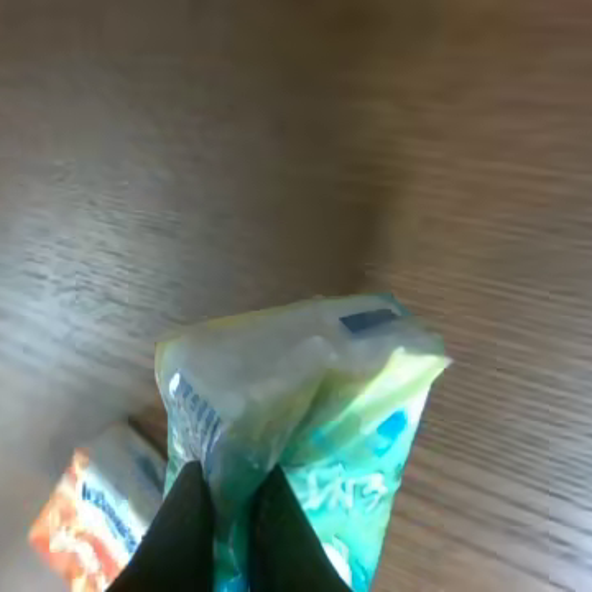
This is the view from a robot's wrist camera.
The distance from the fingertips to the packet @ x=293, y=400 is 2.3 cm.
